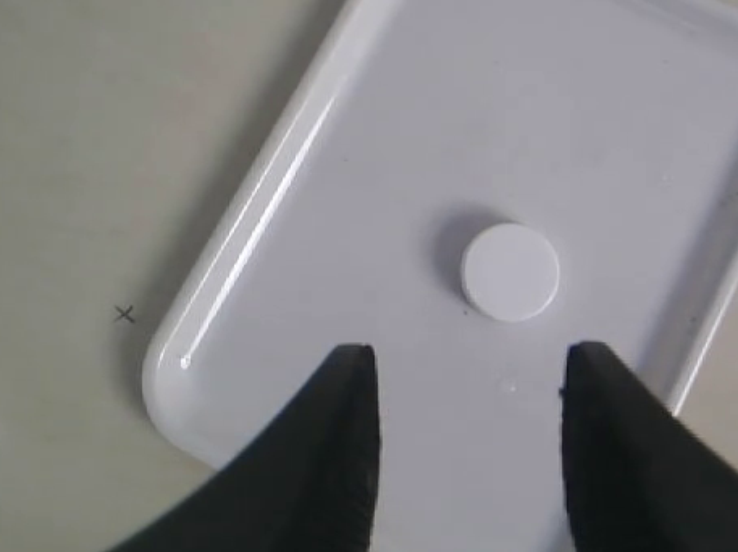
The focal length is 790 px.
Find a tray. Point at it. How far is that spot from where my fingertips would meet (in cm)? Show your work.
Where the fingertips would meet: pixel (474, 405), depth ≈ 12.0 cm
Tray: pixel (507, 71), depth ≈ 34.4 cm
Ahead = object depth - fingertip depth = 34.4 - 12.0 = 22.4 cm
Right of the fingertips ≈ 1.7 cm
Down from the fingertips ≈ -8.1 cm
Distance = √(ahead² + right² + down²) = √(22.4² + 1.7² + (-8.1)²) = 23.9 cm
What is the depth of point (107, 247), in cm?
33.5
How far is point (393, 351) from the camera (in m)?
0.325
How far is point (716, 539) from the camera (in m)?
0.069
